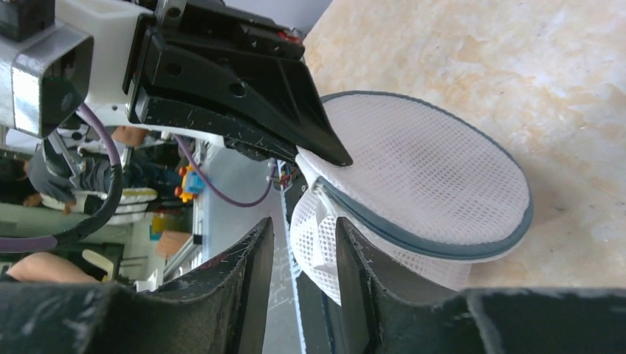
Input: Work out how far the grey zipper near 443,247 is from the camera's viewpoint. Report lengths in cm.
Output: Looking through the camera, the grey zipper near 443,247 is about 16.5 cm away.
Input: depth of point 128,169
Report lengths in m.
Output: Along the camera's viewing axis, point 128,169 is 2.902 m out.
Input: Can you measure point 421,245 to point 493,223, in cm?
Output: The distance separating point 421,245 and point 493,223 is roughly 5.2 cm.
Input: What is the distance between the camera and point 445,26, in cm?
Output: Seen from the camera, point 445,26 lies at a depth of 37.9 cm.
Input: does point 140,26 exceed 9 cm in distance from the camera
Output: yes
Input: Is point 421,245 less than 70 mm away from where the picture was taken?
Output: no
